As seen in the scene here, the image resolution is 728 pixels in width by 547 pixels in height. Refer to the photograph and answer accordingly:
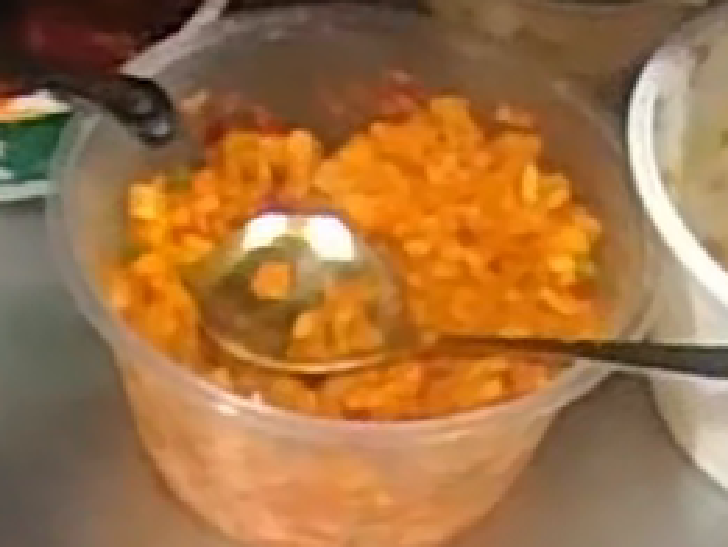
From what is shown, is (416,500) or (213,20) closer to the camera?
(416,500)

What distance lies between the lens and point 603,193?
621 millimetres

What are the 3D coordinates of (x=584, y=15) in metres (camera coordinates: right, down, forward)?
(0.077, -0.090, 0.748)

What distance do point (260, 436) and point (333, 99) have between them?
13.8 cm

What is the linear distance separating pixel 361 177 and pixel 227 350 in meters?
0.08

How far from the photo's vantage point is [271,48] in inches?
26.27

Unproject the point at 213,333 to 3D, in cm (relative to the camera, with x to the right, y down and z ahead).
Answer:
(-4.4, 1.7, 61.4)

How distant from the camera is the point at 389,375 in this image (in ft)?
1.99

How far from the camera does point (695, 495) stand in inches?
26.25

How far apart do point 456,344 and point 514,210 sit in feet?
0.20

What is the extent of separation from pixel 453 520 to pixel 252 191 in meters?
0.12

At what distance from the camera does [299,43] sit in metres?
0.67

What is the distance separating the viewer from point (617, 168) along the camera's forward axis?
61.3 cm

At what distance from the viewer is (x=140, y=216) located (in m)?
0.63

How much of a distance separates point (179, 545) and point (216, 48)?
6.21 inches

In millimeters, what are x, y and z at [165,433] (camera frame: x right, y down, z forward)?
(-56, 45, 595)

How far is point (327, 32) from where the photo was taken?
66.5cm

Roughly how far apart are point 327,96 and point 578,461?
0.14 meters

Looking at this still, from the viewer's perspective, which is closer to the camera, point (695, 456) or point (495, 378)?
point (495, 378)

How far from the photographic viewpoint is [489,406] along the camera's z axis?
1.892ft

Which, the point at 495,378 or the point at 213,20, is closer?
the point at 495,378
